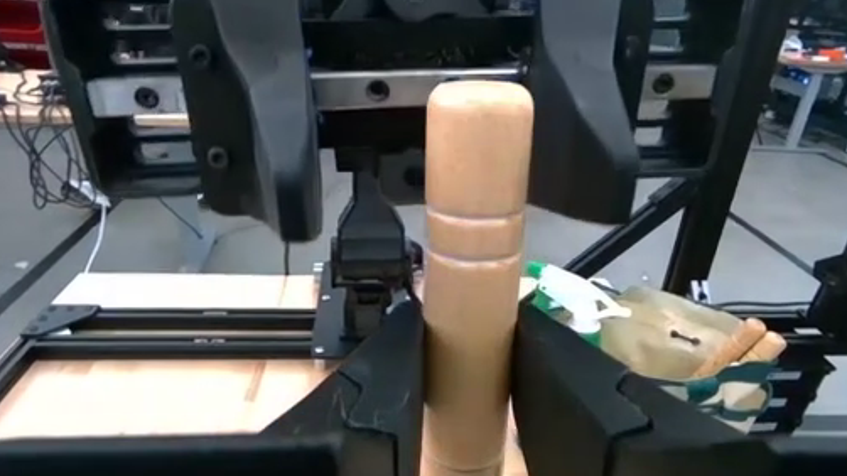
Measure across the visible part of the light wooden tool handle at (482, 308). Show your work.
Actual span: about 1.6 cm
Edges: (423, 307), (517, 310)
Span in pixels = sqrt((517 - 423)^2 + (310 - 307)^2) = 94 px
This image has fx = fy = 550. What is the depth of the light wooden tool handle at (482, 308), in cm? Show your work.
Distance from the camera = focal length * actual span / span in pixels = 550 * 1.6 / 94 = 9.4 cm
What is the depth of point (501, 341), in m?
0.094
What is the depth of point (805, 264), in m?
2.816
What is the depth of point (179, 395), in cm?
55.5
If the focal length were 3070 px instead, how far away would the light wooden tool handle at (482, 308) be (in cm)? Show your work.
Distance from the camera = focal length * actual span / span in pixels = 3070 * 1.6 / 94 = 52.3 cm
